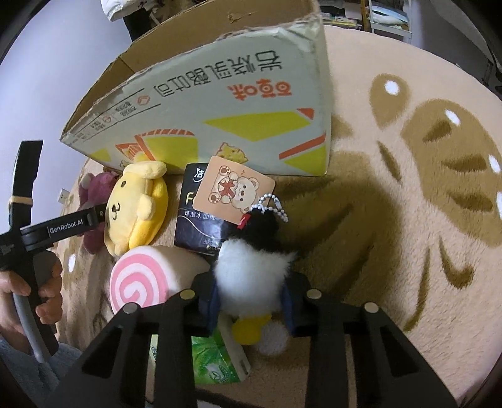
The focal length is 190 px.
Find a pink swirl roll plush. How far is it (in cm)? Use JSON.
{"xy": [144, 282], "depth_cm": 9.8}
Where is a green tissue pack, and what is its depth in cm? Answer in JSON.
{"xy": [216, 361], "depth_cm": 9.0}
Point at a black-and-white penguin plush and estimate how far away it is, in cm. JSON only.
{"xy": [251, 263], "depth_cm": 9.4}
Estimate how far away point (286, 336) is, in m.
0.106
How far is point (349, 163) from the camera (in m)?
0.127
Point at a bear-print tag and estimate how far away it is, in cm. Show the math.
Location: (233, 191)
Endpoints: (221, 219), (246, 166)
Size in the image = sqrt((246 - 221)^2 + (219 - 166)^2) = 59 px
Real size ≈ 4.2 cm
Distance from the camera = focal length * real size / size in the image = 190 * 4.2 / 59 = 13.5 cm
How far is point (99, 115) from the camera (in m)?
0.083
